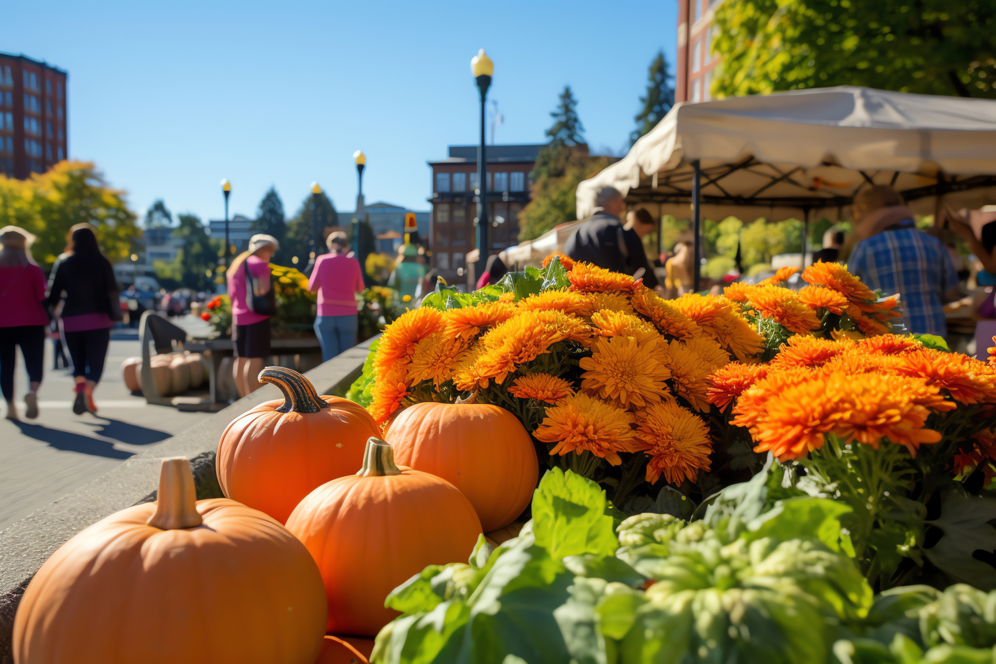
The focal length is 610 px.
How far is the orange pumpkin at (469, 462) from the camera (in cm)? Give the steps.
Edge pixels: (404, 408), (528, 504)
True size ≈ 32.5 cm
Apparent size = √((528 − 404)² + (504 − 408)²) = 157 px
Depth = focal length × true size ÷ apparent size = 610 × 32.5 ÷ 157 = 126.3 cm
